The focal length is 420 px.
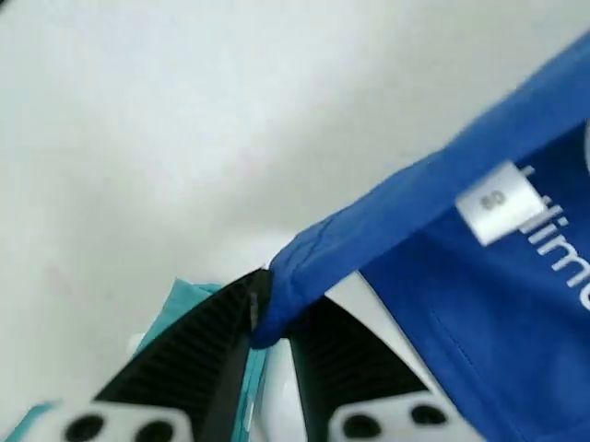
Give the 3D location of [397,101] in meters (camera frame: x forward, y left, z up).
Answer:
(0.190, -0.051, 0.052)

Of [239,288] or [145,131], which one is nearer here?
[239,288]

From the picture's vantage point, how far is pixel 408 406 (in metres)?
0.077

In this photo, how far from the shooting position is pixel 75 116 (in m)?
0.231

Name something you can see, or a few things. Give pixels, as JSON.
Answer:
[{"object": "blue shirt", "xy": [480, 305]}]

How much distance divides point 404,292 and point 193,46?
15.9cm

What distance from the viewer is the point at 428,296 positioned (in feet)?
0.654

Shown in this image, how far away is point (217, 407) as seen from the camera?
83mm

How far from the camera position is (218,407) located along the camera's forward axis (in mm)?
85

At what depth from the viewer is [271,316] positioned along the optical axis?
11.5 centimetres

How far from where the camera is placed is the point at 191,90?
0.698 ft

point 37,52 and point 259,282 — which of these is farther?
point 37,52

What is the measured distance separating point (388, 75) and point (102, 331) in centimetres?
21.3

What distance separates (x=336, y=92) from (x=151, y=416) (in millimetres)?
160

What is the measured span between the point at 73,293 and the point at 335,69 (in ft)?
0.644

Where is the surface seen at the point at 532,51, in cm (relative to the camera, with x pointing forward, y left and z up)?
(17.2, -10.1, 6.8)

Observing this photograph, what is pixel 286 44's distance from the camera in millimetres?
197
